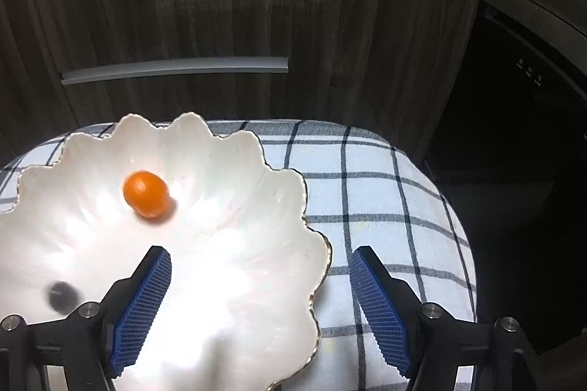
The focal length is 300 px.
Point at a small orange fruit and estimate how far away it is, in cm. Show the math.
Position in the image: (146, 200)
Edge pixels: (131, 208), (167, 184)
Apparent size = √((167 - 131)² + (208 - 184)²) = 43 px
Actual size ≈ 3.9 cm
Distance = focal length · actual size / apparent size = 300 · 3.9 / 43 = 27.2 cm
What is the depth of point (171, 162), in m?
0.283
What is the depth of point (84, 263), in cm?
23.3
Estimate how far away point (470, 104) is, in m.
0.523
